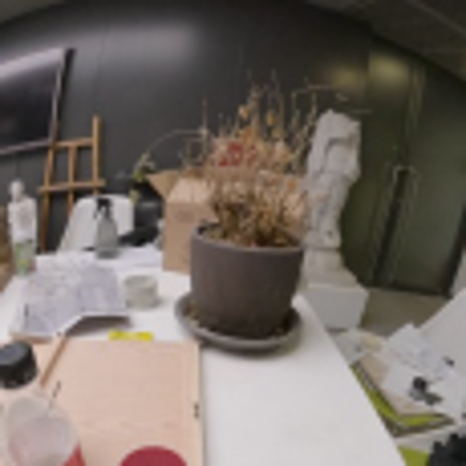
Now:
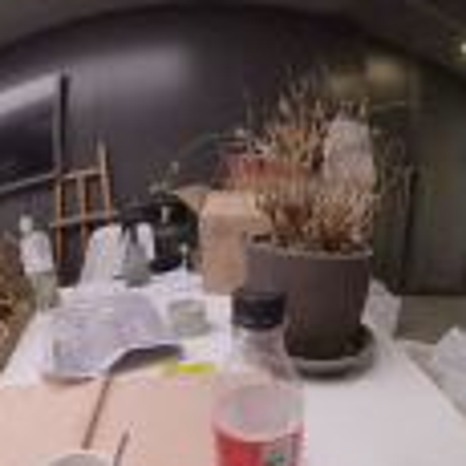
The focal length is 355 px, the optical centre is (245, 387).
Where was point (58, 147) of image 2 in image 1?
[56, 116]
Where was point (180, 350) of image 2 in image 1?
[128, 320]
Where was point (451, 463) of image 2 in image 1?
[343, 441]
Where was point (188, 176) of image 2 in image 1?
[176, 153]
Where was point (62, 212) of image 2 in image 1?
[52, 179]
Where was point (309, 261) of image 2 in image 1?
[237, 253]
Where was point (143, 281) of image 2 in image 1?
[112, 254]
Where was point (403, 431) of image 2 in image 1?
[305, 408]
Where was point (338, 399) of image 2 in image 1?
[253, 374]
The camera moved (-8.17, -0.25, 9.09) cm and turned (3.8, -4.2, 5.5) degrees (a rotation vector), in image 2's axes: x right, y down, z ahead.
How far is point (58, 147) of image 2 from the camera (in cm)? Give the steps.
In image 1: (56, 116)
Lens distortion: too large to triangulate
Estimated depth ≈ 171.4 cm
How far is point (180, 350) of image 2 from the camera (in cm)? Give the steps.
In image 1: (128, 320)
Lens distortion: too large to triangulate
Estimated depth ≈ 65.8 cm
